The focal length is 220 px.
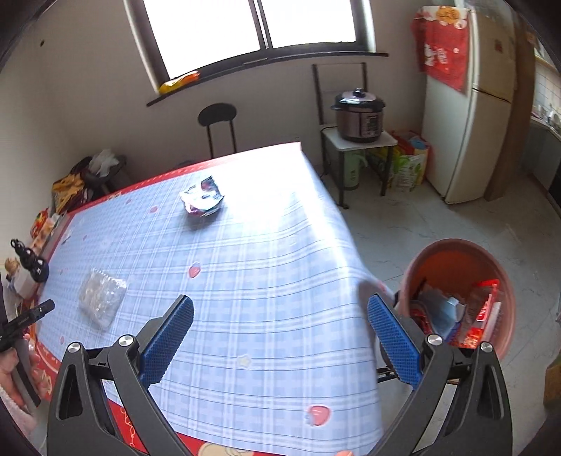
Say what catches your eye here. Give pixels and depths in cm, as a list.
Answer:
- trash bin (456, 252): 30.7 cm

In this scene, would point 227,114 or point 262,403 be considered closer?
point 262,403

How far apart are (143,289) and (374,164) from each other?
1525 millimetres

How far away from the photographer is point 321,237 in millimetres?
301

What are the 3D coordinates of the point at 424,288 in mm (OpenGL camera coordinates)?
(295, -111, -356)

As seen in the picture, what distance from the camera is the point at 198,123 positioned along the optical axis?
117.8 cm

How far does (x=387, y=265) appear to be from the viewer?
1039 millimetres

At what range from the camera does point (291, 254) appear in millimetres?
319

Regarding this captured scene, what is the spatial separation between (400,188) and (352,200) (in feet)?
1.285

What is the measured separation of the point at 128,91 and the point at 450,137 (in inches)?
80.74

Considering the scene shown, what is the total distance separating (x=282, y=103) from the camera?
1178 millimetres

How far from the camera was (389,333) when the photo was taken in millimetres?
82

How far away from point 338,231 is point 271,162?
28.2 centimetres

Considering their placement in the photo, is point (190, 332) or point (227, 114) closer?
point (190, 332)

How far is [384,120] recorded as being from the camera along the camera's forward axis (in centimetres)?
129.9

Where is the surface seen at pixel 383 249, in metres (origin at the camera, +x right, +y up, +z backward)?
(0.581, -0.092, -1.104)

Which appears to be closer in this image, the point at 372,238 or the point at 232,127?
the point at 232,127

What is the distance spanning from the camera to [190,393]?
0.696 feet
